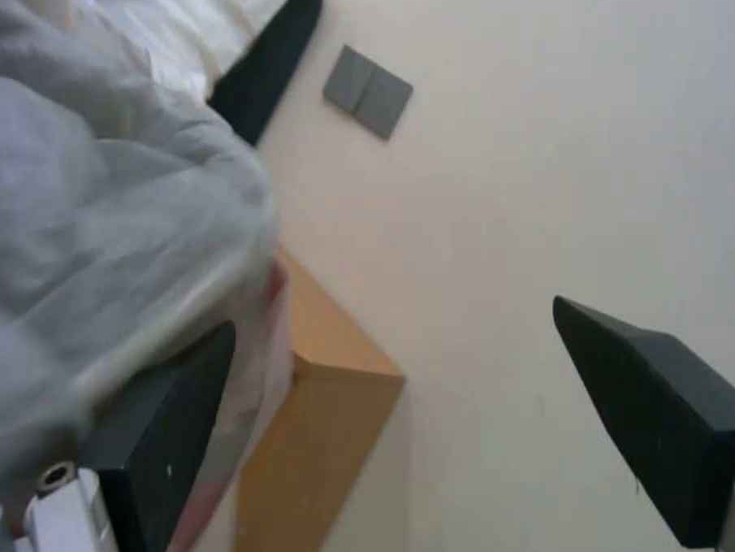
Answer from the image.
Quick one: point (x=197, y=27) nearer the lens than point (x=616, y=281)? True or false?
Answer: false
Depth to point (x=487, y=404), please. No need to be exact.
Answer: 59cm
How far are point (x=487, y=404) and point (x=653, y=192) from each other? No need to be exact.
Answer: 32cm
